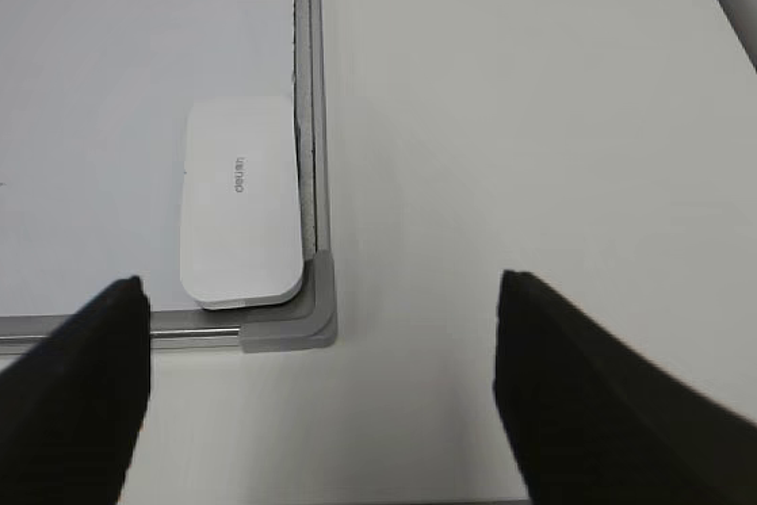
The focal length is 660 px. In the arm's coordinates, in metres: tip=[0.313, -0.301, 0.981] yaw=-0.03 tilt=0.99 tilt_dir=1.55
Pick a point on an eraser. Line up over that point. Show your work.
Eraser: at (240, 203)
Going straight down, the gripper lands at: (318, 471)
Error right in the picture ≈ -0.035 m
Error up in the picture ≈ 0.114 m
Picture right, in the arm's axes = (cos(yaw), sin(yaw)) = (cos(-0.03), sin(-0.03)) = (1.000, -0.030)
Picture up, in the arm's axes = (-sin(yaw), cos(yaw)) = (0.030, 1.000)
Move = error right × picture right + error up × picture up = -0.035 × (1.000, -0.030) + 0.114 × (0.030, 1.000) = (-0.032, 0.115) m
Target = tip + move = (0.313, -0.301) + (-0.032, 0.115) = (0.281, -0.186) m
Length of the move = √((-0.032)² + 0.115²) = 0.119 m
Lined up already (within 0.02 m)? 0.119 ≥ 0.02, so no
